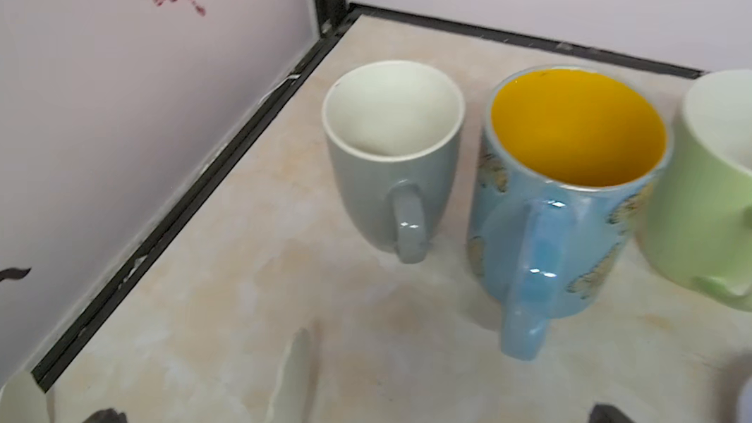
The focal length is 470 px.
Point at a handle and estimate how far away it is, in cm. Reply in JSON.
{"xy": [537, 283], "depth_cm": 19.4}
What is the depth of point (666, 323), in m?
0.270
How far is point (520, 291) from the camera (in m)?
0.196
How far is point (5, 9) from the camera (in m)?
0.285
